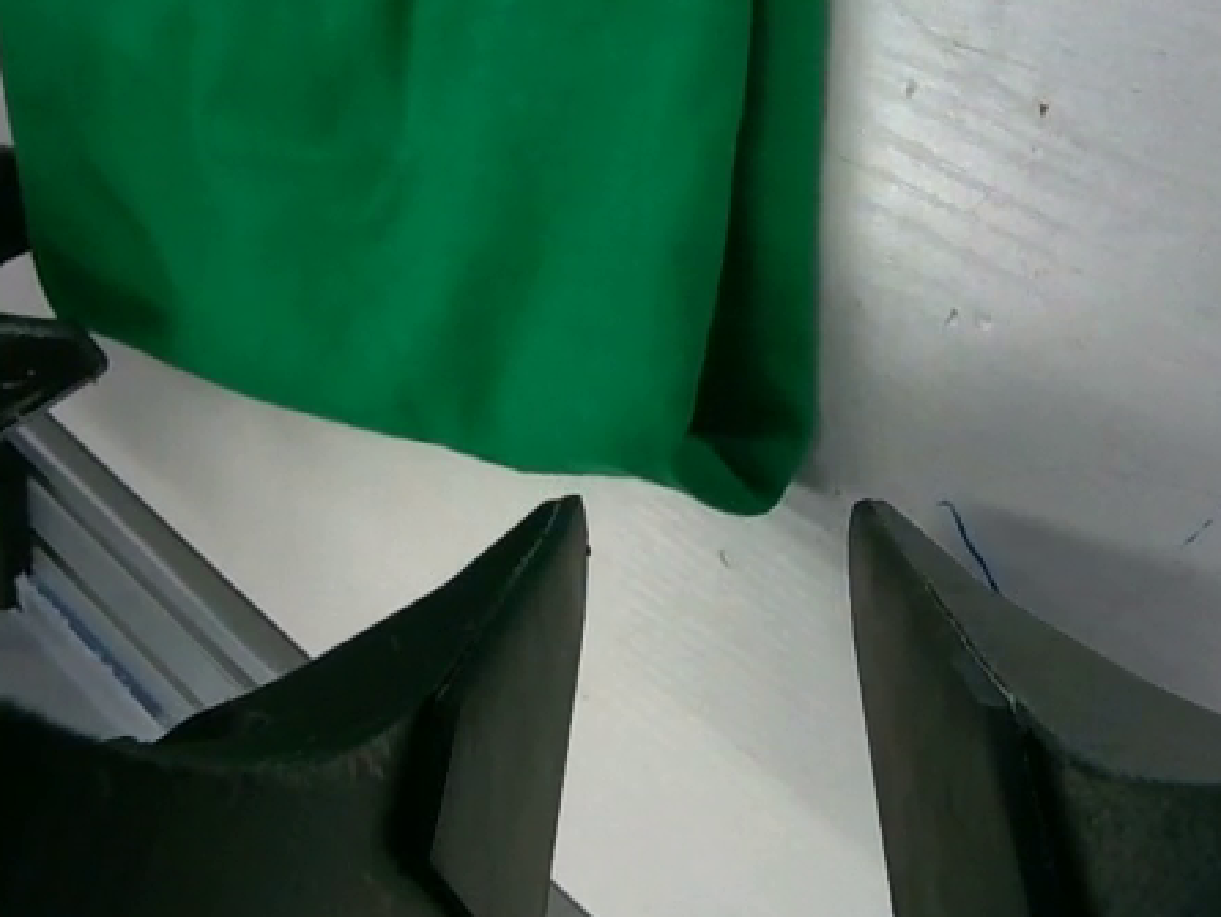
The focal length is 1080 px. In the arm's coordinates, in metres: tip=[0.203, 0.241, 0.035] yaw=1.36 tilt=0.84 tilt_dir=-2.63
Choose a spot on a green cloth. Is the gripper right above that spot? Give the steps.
Green cloth: at (414, 28)
Where the gripper would land: (815, 472)
Gap right in the picture ≈ -0.076 m
Gap up in the picture ≈ 0.068 m
Picture right, in the arm's axes = (cos(yaw), sin(yaw)) = (cos(1.36), sin(1.36)) = (0.209, 0.978)
Picture up, in the arm's axes = (-sin(yaw), cos(yaw)) = (-0.978, 0.209)
Move = gap right × picture right + gap up × picture up = -0.076 × (0.209, 0.978) + 0.068 × (-0.978, 0.209) = (-0.082, -0.060) m
Target = tip + move = (0.203, 0.241) + (-0.082, -0.060) = (0.121, 0.181) m
Distance to move = √((-0.082)² + (-0.060)²) = 0.102 m
Lined up (within 0.02 m)? 0.102 ≥ 0.02, so no
